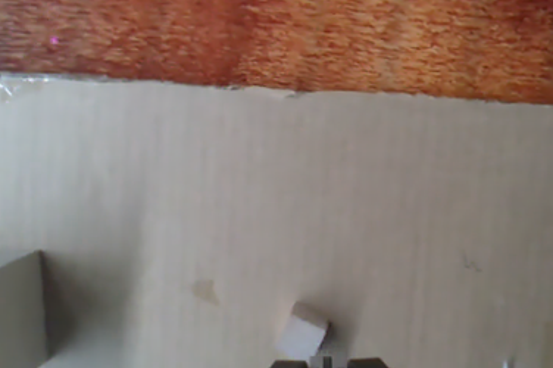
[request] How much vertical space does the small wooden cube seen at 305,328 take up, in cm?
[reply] It stands 2 centimeters high.
